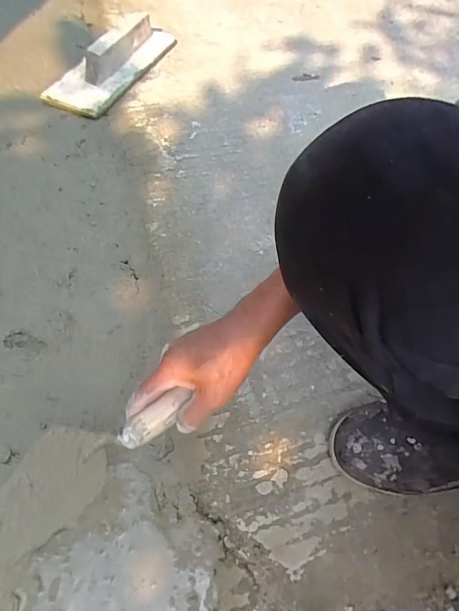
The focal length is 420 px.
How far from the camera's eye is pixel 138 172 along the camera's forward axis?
73.8 centimetres

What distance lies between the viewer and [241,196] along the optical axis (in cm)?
72.5

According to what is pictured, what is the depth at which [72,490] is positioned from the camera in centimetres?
40.8

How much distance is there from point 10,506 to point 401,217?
0.394 m

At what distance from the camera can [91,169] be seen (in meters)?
0.737

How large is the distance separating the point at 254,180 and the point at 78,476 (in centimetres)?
55.1

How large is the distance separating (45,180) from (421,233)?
0.699 metres

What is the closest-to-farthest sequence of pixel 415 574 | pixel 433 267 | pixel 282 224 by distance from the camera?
1. pixel 433 267
2. pixel 282 224
3. pixel 415 574

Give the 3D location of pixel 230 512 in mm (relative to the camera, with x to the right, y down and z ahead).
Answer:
(1, 238, 476)

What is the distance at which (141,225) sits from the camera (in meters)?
0.682

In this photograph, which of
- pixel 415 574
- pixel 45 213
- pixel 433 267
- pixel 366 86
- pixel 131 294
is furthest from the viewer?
pixel 366 86

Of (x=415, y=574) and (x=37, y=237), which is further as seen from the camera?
(x=37, y=237)

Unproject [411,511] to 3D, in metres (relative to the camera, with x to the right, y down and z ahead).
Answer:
(0.212, 0.240, 0.484)

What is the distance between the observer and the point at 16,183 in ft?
2.334

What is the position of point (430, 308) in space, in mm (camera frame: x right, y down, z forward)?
(94, 2, 195)

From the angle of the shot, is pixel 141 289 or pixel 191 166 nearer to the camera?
pixel 141 289

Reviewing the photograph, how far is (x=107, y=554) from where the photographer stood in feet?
1.450

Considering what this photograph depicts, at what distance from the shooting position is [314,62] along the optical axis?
954 mm

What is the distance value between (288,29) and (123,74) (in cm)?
44.3

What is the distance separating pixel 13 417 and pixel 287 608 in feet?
1.261

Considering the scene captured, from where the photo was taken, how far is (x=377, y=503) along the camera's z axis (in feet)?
1.590

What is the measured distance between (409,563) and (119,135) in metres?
0.796

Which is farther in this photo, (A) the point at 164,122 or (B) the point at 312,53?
(B) the point at 312,53
